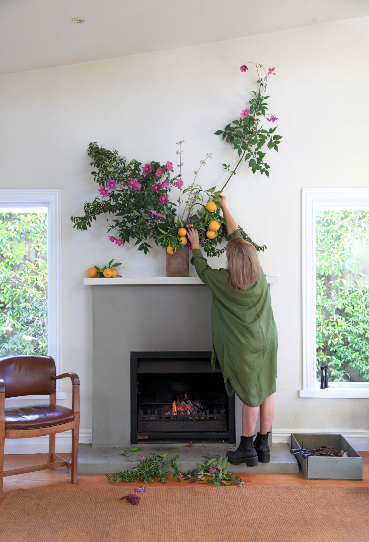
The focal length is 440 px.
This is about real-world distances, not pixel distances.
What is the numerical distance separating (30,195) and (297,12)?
7.46 ft

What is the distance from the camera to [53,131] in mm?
3244

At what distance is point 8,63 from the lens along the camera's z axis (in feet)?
10.0

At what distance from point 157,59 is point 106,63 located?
15.0 inches

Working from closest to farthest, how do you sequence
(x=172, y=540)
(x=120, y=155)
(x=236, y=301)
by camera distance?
(x=172, y=540), (x=236, y=301), (x=120, y=155)

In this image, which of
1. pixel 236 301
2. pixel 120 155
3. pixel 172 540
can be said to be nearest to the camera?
pixel 172 540

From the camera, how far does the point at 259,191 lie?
3.27 metres

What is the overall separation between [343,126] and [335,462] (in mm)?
2369

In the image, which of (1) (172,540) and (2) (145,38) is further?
(2) (145,38)

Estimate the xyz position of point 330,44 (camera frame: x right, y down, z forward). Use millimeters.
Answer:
(1087, -1694, 3275)

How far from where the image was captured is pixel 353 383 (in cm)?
339

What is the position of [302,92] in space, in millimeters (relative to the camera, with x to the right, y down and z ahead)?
(878, -1338, 3275)

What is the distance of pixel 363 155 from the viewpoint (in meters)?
3.28

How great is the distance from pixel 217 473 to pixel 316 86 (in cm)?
283

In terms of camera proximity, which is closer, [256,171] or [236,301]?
[236,301]

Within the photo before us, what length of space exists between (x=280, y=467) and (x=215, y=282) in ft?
4.26

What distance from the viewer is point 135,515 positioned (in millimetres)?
2369

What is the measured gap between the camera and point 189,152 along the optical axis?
3256 mm

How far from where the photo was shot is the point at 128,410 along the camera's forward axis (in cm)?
310

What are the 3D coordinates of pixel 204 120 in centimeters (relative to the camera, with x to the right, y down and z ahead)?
(15, -112, 326)

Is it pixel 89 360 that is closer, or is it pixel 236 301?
pixel 236 301

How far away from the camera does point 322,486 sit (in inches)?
106

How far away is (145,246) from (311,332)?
1397mm
